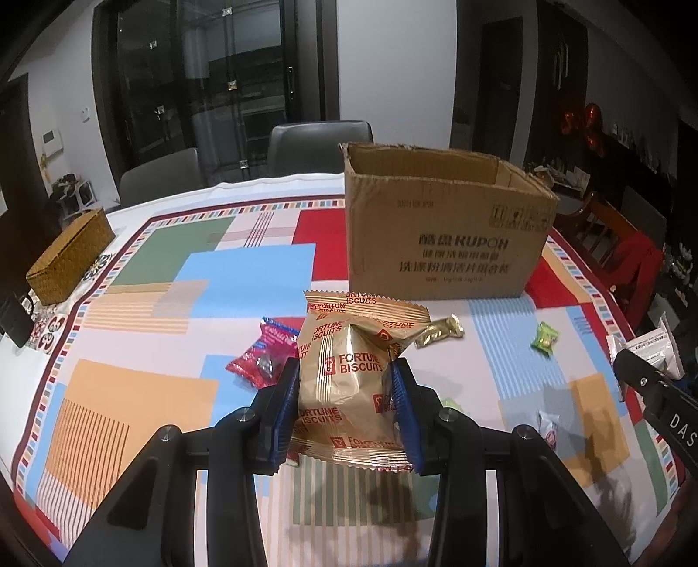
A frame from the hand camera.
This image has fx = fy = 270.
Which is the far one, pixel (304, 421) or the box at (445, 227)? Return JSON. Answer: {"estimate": "box at (445, 227)"}
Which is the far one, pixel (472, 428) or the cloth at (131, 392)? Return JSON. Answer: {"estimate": "cloth at (131, 392)"}
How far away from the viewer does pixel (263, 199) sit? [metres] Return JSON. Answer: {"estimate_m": 0.555}
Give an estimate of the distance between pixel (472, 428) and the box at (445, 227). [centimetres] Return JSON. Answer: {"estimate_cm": 21.1}
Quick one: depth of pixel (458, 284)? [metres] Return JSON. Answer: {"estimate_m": 0.292}
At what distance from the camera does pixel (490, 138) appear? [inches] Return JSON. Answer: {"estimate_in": 96.5}
